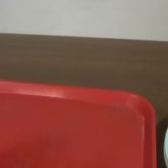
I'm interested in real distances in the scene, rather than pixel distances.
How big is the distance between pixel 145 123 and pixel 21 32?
1.398 feet

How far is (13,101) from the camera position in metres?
0.415

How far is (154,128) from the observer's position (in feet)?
1.068

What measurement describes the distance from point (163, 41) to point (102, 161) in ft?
1.262

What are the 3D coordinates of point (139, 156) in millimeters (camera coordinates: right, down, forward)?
(67, 87, 311)

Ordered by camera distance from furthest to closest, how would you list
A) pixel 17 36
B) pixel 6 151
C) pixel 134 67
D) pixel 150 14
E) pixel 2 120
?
pixel 17 36 → pixel 150 14 → pixel 134 67 → pixel 2 120 → pixel 6 151

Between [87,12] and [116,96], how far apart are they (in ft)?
0.908

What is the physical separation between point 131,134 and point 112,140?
28 millimetres

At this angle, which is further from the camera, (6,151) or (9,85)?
(9,85)

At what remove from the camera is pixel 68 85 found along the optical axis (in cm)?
41.4

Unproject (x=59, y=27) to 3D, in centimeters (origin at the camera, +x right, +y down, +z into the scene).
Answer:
(-5.7, -13.8, 62.7)

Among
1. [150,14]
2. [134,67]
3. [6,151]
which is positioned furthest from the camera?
[150,14]

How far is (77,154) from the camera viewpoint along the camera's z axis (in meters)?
0.320

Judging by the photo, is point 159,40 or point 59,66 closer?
point 59,66

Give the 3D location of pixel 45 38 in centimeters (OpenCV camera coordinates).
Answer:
(-9.1, -11.1, 62.7)

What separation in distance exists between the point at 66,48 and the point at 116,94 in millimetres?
223

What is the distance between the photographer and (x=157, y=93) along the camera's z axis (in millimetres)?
421

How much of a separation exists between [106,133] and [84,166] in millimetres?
60

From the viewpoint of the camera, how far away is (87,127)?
14.07 inches

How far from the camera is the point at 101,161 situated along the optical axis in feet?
1.007

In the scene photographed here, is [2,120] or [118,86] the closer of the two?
[2,120]

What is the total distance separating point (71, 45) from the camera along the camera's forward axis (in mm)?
587

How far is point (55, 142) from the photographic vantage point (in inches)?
13.31
